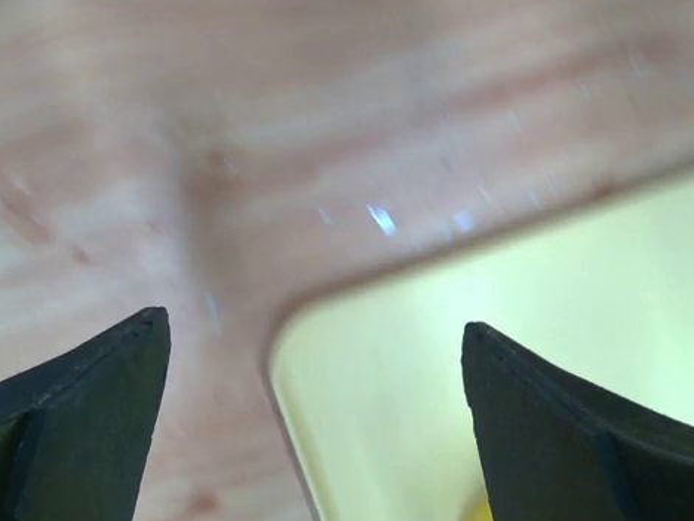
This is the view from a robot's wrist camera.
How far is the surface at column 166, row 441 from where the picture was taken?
~28.8 centimeters.
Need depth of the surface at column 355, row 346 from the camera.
~29.3 centimeters.
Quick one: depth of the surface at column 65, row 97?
~25.0 centimeters.
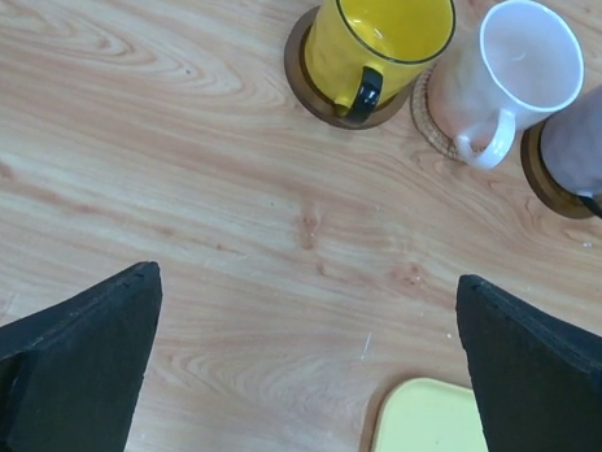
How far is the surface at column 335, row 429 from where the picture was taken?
~35.8 centimeters.
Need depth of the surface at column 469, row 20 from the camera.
~46.9 centimeters.
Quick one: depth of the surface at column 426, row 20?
~36.5 centimeters.
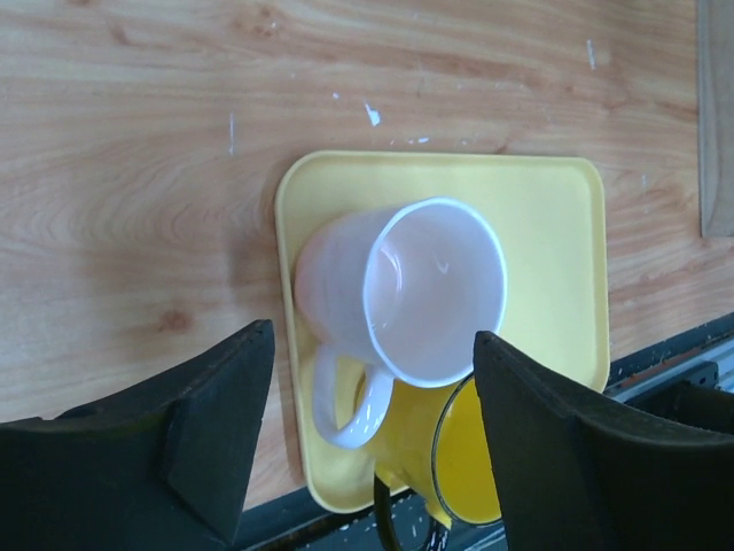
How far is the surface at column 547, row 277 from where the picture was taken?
~38.2 centimeters.
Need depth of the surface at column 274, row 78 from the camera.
~25.4 centimeters.
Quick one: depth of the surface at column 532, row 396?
~9.2 centimeters.
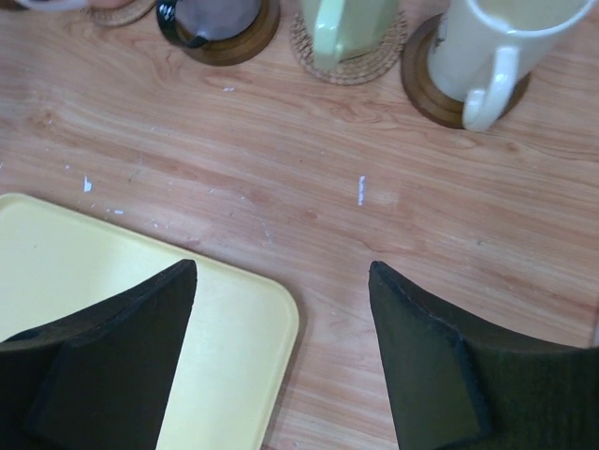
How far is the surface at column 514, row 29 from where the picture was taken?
~22.1 centimeters.
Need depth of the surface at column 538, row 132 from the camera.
~31.3 centimeters.
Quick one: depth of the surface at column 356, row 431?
~28.8 centimeters.
